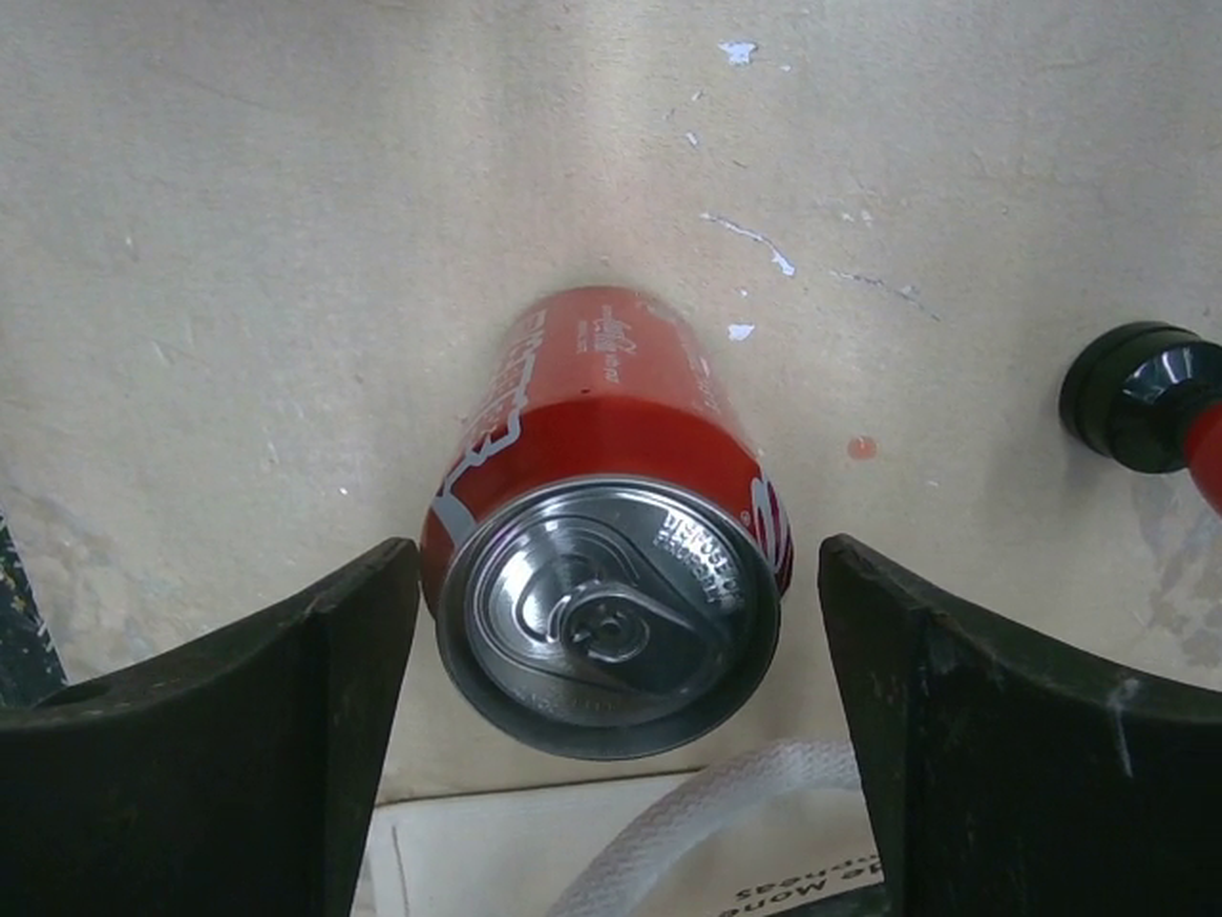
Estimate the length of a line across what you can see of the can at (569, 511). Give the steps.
True span ≈ 5.7 cm
Edges: (454, 460), (780, 606)
Apparent span = √((780 - 454)² + (606 - 460)²) = 357 px
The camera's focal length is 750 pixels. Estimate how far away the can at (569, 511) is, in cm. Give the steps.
Distance = focal length · true span / apparent span = 750 · 5.7 / 357 = 12.0 cm
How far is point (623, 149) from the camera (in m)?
0.195
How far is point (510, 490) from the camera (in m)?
0.110
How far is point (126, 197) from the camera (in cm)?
19.7
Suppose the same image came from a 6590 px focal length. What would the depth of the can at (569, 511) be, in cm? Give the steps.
Distance = focal length · true span / apparent span = 6590 · 5.7 / 357 = 105.2 cm
